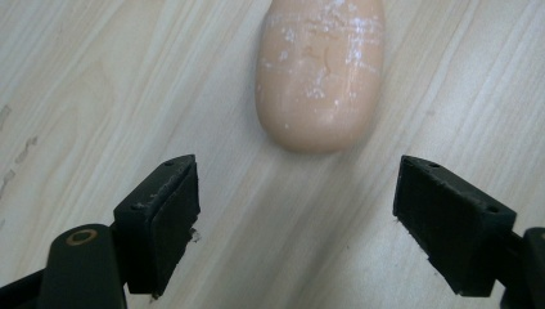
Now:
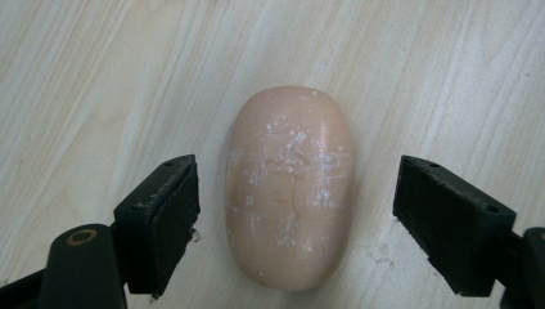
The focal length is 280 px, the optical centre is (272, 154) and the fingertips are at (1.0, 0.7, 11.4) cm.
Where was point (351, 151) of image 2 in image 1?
[383, 25]
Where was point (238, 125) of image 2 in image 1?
out of view
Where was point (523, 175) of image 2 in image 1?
out of view
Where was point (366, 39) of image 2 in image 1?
out of view
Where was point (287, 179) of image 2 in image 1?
[322, 37]
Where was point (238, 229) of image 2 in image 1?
[269, 83]
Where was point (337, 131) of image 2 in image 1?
[373, 2]
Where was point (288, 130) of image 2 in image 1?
out of view
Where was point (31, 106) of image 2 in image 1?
out of view
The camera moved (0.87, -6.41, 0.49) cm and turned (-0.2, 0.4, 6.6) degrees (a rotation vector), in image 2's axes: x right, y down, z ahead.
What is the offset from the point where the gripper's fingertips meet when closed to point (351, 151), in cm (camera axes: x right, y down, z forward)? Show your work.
In image 1: (383, 25)
Lens distortion: small
With the camera's turn undone = (383, 25) rotated by (0.2, -0.4, -6.6) degrees = (365, 12)
Parallax in y = 12 - 151 = -139 px
Pixels from centre = 12 - 154 = -142 px
Depth = (focal length * move down - pixels from centre * move ahead) / parallax = (280 * (-6.41) - (-142) * 0.49) / (-139) = (-1794.8 - (-69.58)) / (-139) = -1725.22 / (-139) = 12.4 cm
Right of the camera = (x - centre x) * depth / focal length = (351 - 272) * 12.4 / 280 = 3.5 cm
Down from the camera = (y - centre y) * depth / focal length = (151 - 154) * 12.4 / 280 = -0.1 cm
Offset = (right, down, depth) - fingertips = (3.5, -0.1, 12.4) - (1.0, 0.7, 11.4) = (2.5, -0.8, 1.0) cm
Between the fingers? maybe
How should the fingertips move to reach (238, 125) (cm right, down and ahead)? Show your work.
In image 1: out of view, so can't triangulate
Estimated depth ≈ 12.9 cm
Right of the camera = (x - centre x) * depth / focal length = (238 - 272) * 12.9 / 280 = -1.6 cm
Down from the camera = (y - centre y) * depth / focal length = (125 - 154) * 12.9 / 280 = -1.3 cm
Offset = (right, down, depth) - fingertips = (-1.6, -1.3, 12.9) - (1.0, 0.7, 11.4) = (-2.6, -2.0, 1.5) cm
Between the fingers? no
